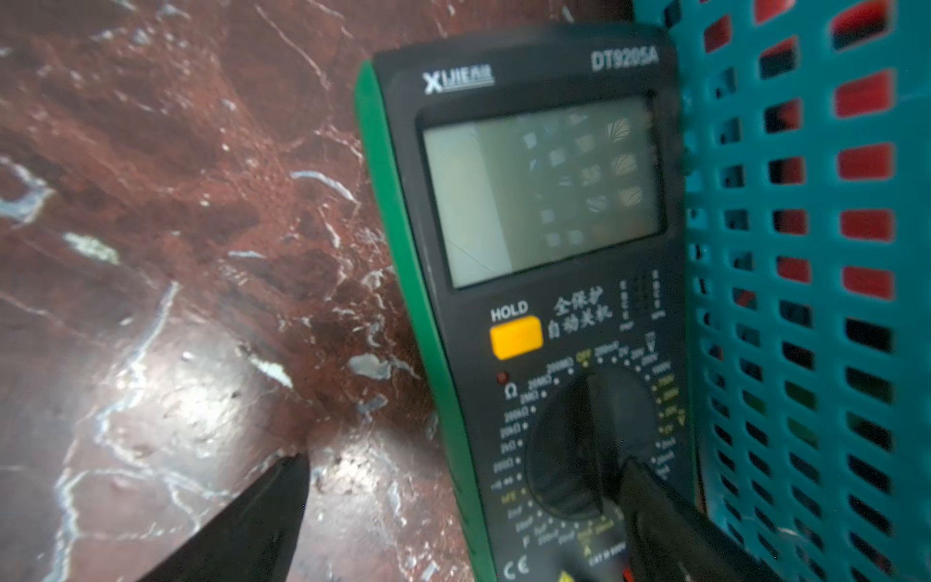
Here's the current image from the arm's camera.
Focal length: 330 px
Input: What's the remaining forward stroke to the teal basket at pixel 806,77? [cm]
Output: 1.1 cm forward.
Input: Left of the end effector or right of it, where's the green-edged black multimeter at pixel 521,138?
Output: Hmm, right.
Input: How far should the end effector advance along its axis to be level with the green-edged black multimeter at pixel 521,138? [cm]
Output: I'd say 2.2 cm.
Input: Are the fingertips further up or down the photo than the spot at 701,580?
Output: The fingertips are further up in the photo.
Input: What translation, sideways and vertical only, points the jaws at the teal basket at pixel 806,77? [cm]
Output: 6.6 cm to the right and 9.3 cm up.
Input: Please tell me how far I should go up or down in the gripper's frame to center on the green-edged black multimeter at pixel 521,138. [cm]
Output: 8.3 cm up.
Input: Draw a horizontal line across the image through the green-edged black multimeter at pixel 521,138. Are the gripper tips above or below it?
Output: In the image, the gripper tips are below the green-edged black multimeter at pixel 521,138.
